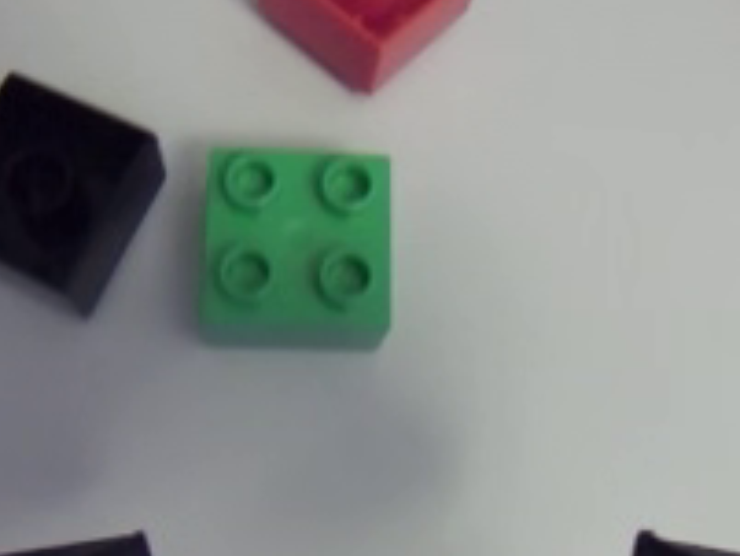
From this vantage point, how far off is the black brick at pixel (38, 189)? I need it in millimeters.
135 mm.
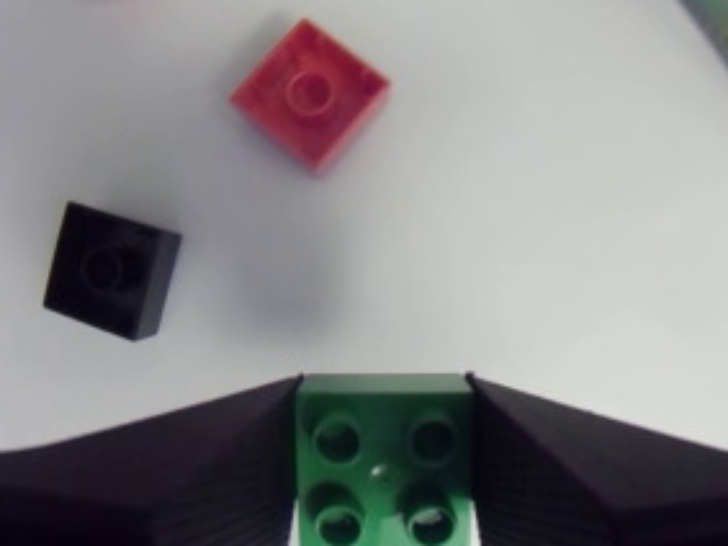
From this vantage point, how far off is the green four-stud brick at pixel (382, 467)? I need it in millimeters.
102 mm.
